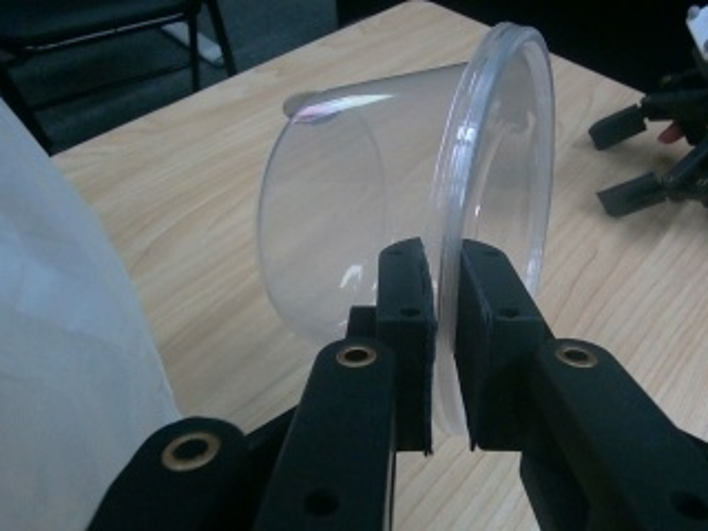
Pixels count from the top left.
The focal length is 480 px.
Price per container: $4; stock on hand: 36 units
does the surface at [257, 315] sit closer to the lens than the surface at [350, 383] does no
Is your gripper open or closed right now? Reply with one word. Closed
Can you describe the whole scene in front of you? My black gripper is pinching the rim of a clear plastic container above a light wood-grain table. Something pale and whitish is on the left, and another black gripper is visible on the right. Part of a dark chair can be seen in the background at the upper left.
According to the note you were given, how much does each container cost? Each container costs $4.
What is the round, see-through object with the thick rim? A clear plastic container
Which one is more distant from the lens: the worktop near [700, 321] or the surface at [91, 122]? The more distant is the surface at [91, 122].
